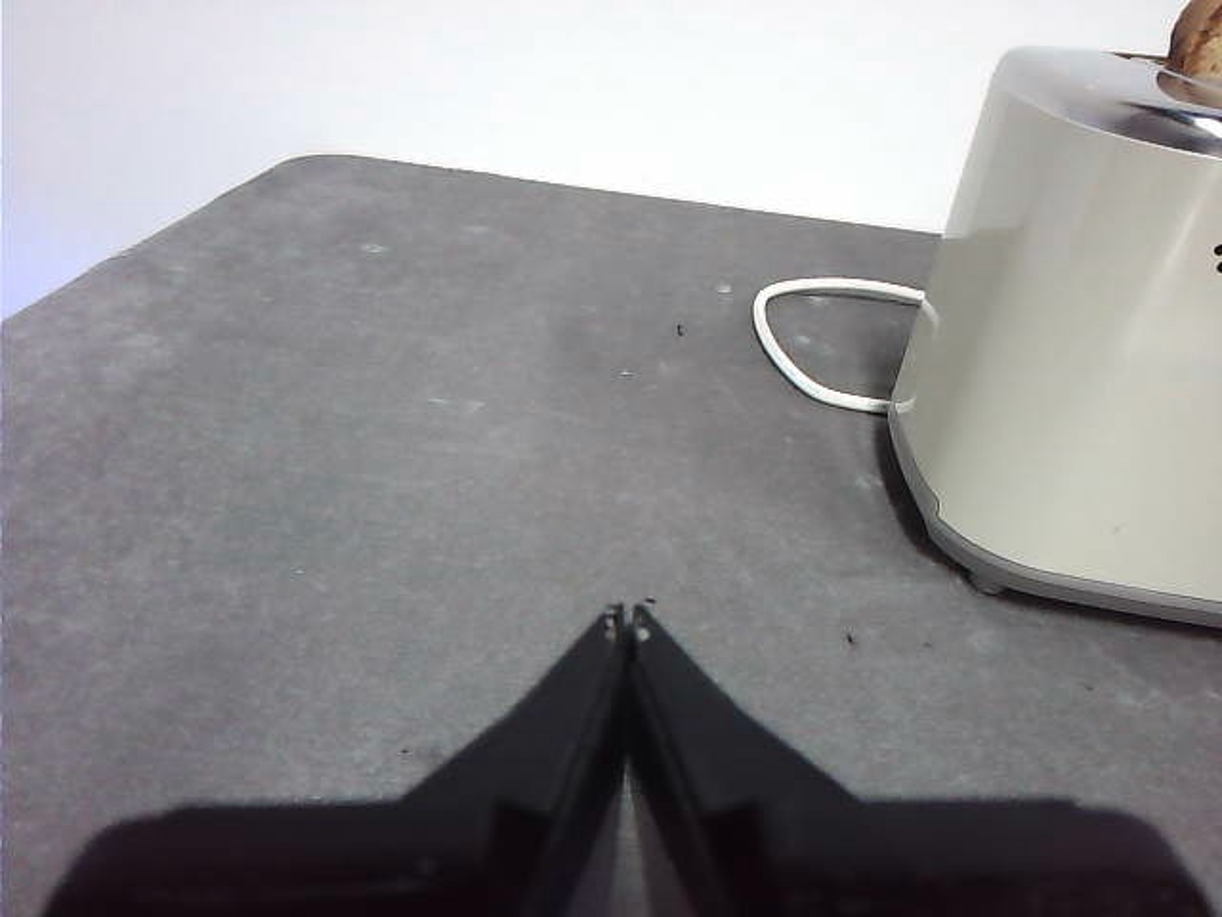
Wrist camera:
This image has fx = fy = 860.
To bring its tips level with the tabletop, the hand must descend 12.1 cm.
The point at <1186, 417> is 9.5 cm above the tabletop.
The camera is 21.5 cm above the tabletop.
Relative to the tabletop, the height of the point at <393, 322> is 0.0 cm.
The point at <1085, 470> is 6.8 cm above the tabletop.
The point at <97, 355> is 0.0 cm above the tabletop.
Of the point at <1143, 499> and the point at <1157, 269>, the point at <1143, 499> is lower.
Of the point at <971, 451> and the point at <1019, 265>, the point at <971, 451> is lower.
